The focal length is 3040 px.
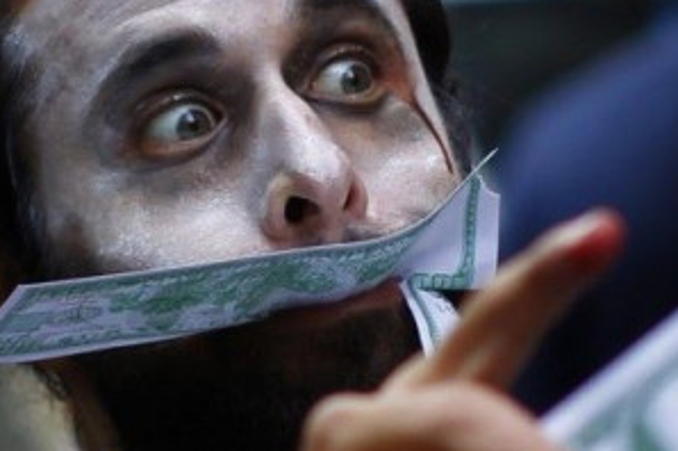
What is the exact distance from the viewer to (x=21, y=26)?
262 centimetres

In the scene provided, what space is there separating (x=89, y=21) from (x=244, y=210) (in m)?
0.26

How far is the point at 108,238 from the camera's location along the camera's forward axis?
250 centimetres

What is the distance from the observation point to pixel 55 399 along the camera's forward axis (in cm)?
289

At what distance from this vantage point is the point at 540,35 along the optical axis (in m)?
8.98

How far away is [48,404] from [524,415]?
1.43 metres

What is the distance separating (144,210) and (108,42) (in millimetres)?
152

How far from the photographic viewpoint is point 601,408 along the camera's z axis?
5.50 ft

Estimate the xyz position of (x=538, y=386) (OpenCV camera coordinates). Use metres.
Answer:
(0.30, 0.24, 4.61)

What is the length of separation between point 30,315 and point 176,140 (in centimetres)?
32

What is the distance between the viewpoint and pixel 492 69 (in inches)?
328

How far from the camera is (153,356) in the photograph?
2408 mm

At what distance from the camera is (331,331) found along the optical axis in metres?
2.31

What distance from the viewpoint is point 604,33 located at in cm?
905

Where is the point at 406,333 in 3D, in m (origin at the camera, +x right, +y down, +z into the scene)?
(0.05, 0.08, 2.35)

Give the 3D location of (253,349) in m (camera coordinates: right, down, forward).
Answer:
(-0.07, 0.09, 2.32)

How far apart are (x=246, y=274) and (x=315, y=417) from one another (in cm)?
51

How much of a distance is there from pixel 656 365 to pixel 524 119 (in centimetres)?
694
